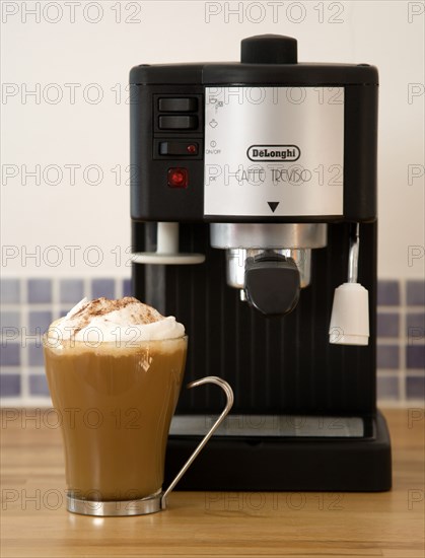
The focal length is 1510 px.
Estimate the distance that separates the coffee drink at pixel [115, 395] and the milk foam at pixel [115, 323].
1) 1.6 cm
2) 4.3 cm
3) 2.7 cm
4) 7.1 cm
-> 2
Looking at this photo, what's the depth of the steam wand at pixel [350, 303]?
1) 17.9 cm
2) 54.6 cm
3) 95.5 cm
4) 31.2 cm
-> 3
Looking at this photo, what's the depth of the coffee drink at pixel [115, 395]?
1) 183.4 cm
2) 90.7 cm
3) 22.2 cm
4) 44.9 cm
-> 2
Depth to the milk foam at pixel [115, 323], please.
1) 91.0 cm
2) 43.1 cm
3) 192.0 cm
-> 1
